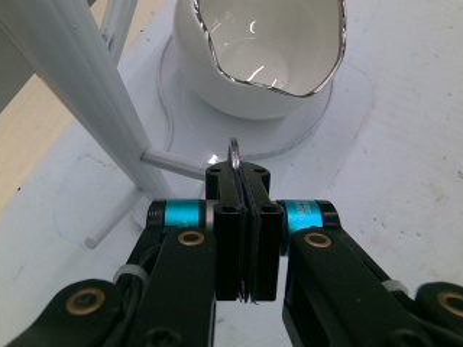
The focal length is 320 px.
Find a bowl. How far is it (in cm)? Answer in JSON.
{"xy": [261, 46], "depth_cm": 30.0}
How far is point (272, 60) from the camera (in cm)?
30.2
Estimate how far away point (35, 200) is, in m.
0.280
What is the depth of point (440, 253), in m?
0.270
